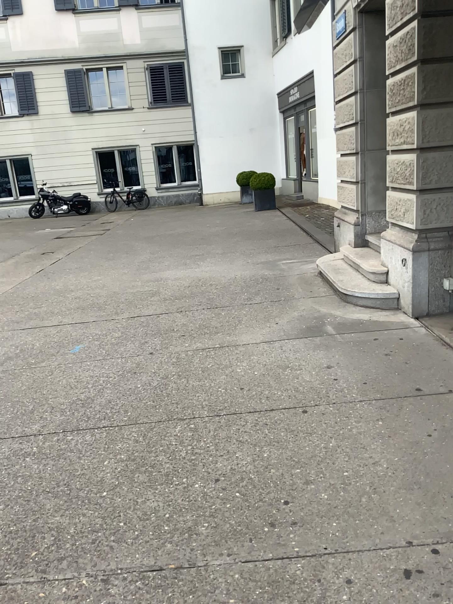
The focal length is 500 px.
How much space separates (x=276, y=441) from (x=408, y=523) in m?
0.83

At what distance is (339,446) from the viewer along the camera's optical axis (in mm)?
2527

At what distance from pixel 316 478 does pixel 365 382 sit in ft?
3.49

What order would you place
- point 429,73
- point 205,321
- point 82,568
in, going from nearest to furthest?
point 82,568 → point 429,73 → point 205,321

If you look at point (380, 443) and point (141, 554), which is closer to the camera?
point (141, 554)

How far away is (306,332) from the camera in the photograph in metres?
4.17

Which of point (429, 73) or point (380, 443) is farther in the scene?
point (429, 73)

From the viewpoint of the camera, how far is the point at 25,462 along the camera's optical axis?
8.79ft

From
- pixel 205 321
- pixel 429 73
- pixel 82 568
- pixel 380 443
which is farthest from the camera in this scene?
pixel 205 321

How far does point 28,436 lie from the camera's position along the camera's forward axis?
2953 millimetres

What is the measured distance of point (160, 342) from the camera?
4312mm

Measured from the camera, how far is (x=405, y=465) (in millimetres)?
2314

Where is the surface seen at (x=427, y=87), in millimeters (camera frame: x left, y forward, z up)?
(-1540, 3830, 1590)

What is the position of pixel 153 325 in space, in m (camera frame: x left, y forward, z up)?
(0.69, 4.77, -0.29)

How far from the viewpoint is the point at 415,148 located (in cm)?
393

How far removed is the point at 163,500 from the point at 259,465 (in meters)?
0.50

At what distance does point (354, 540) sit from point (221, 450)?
0.87 metres

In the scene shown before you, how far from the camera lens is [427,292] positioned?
4.23 m

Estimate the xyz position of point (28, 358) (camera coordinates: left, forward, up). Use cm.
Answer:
(167, 426, -54)

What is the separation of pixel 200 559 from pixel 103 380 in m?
1.99

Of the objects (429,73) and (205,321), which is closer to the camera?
(429,73)

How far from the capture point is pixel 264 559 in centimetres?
188

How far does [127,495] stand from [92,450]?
0.49 meters
